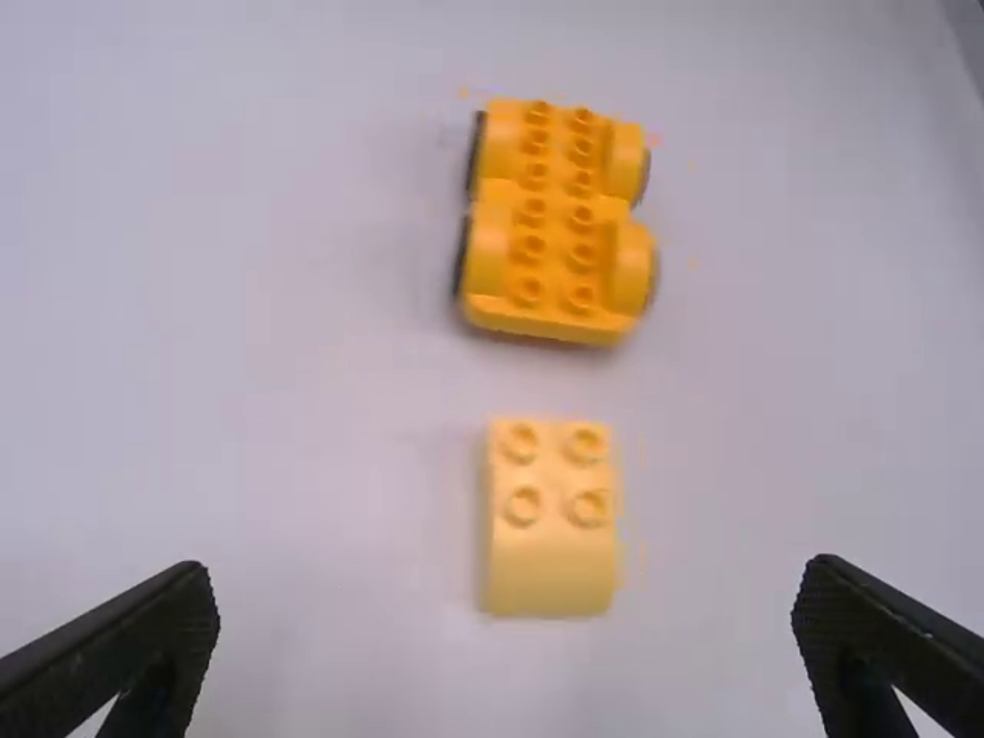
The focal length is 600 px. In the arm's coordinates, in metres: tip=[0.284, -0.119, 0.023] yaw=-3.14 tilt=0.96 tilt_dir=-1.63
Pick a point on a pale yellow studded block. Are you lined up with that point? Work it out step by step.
Pale yellow studded block: pixel (551, 520)
Going straight down, the gripper lands at: (486, 633)
Offset right in the image ~ 0.014 m
Offset up in the image ~ 0.023 m
Image right, in the arm's axes = (cos(yaw), sin(yaw)) = (cos(-3.14), sin(-3.14)) = (-1.000, -0.002)
Image up, in the arm's axes = (-sin(yaw), cos(yaw)) = (0.002, -1.000)
Move = offset right * image right + offset up * image up = 0.014 * (-1.000, -0.002) + 0.023 * (0.002, -1.000) = (-0.014, -0.023) m
Target = tip + move = (0.284, -0.119) + (-0.014, -0.023) = (0.270, -0.142) m
Distance to move = sqrt((-0.014)**2 + (-0.023)**2) = 0.027 m
Lined up (within 0.02 m)? 0.027 >= 0.02, so no
